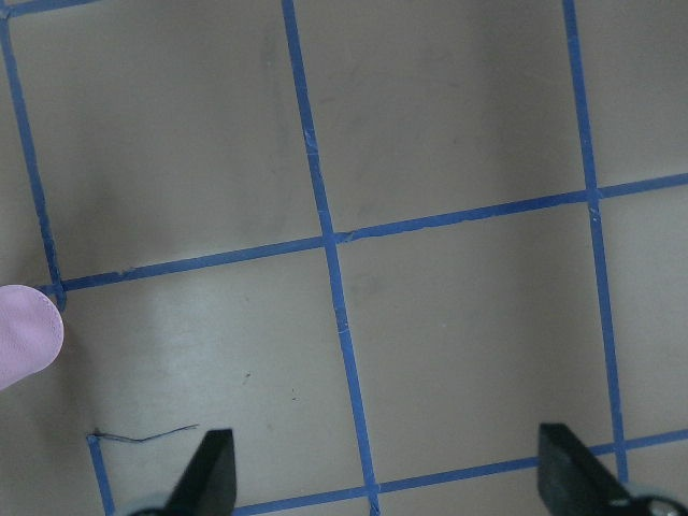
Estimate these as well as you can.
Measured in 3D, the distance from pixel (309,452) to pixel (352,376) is 0.08m.
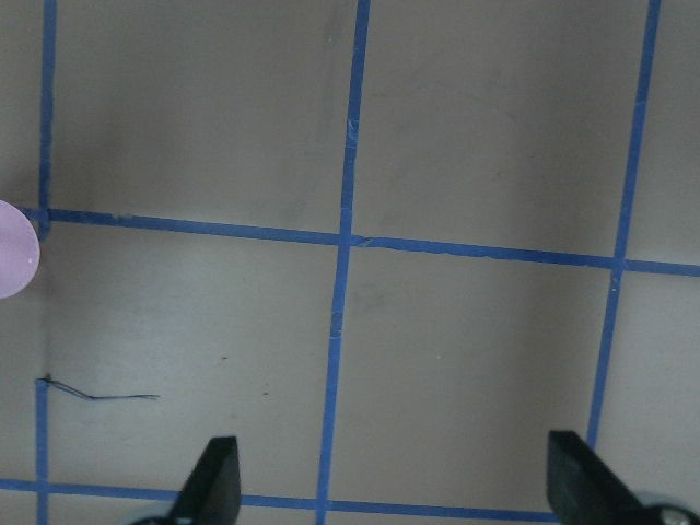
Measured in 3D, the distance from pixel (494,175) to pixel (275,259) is 0.20m.
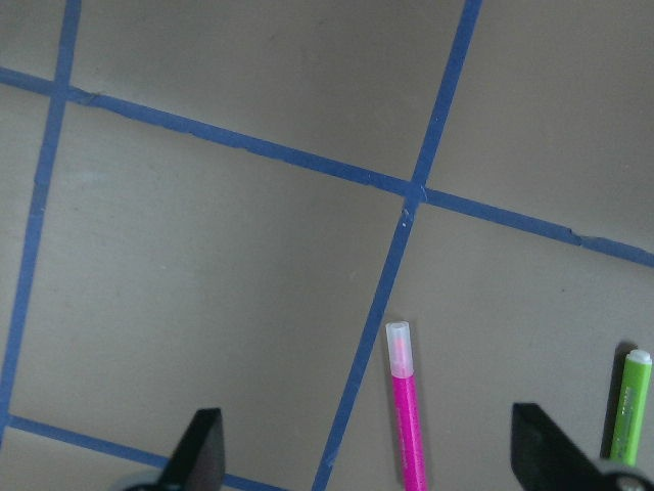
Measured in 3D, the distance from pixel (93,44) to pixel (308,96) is 0.14m.
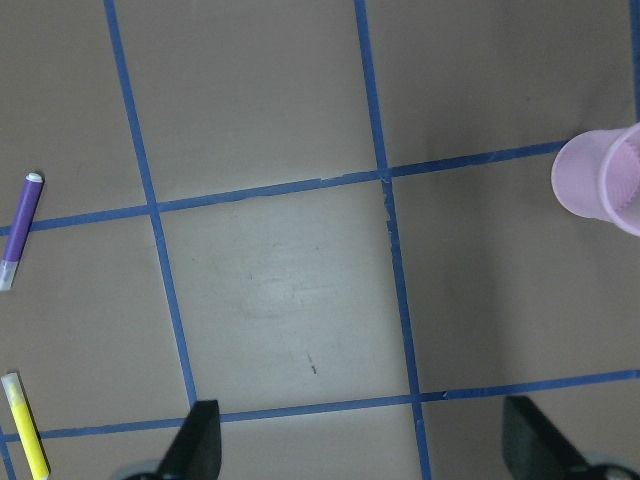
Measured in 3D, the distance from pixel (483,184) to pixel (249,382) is 0.32m.
